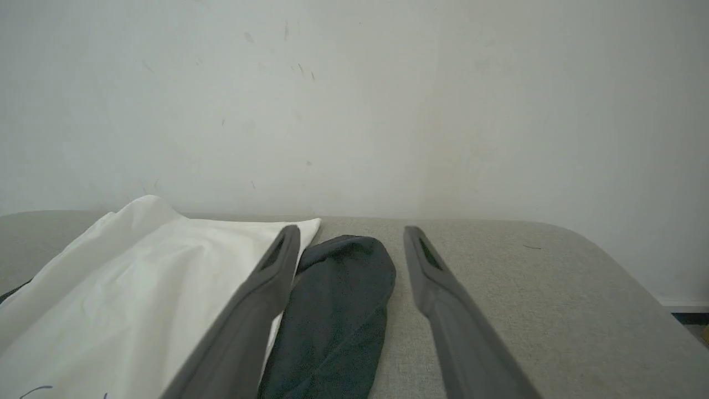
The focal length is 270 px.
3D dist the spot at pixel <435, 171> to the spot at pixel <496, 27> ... 233 millimeters
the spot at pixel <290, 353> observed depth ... 205 millimeters
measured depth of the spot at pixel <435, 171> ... 501 millimeters
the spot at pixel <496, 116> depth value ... 441 millimeters
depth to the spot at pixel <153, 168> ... 572 millimeters
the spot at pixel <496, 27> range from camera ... 381 millimeters
